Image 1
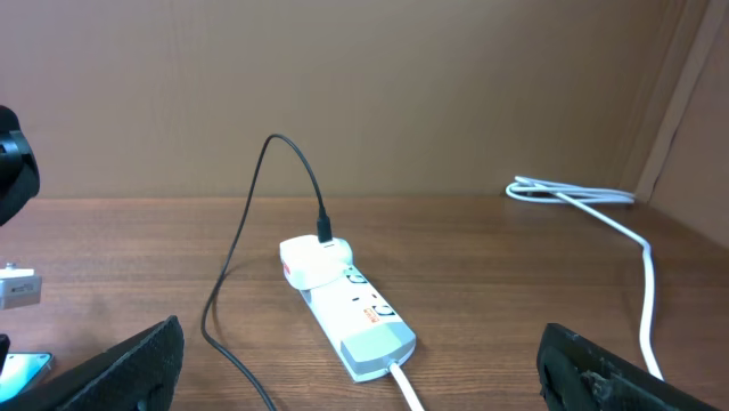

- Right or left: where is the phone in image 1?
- left
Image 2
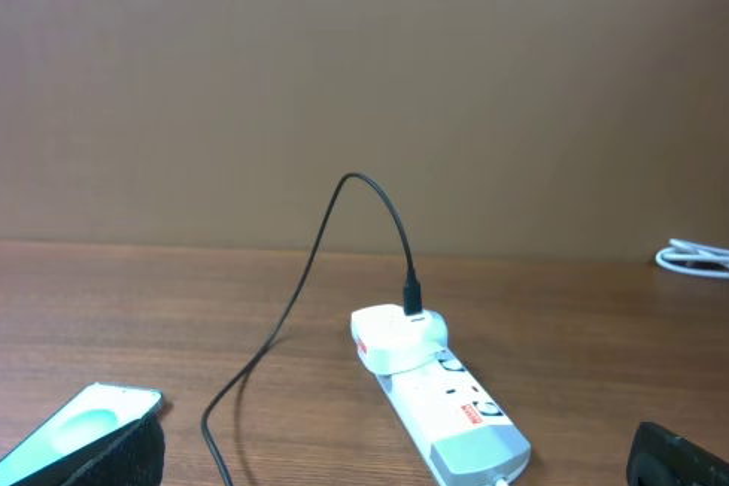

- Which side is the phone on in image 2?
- left
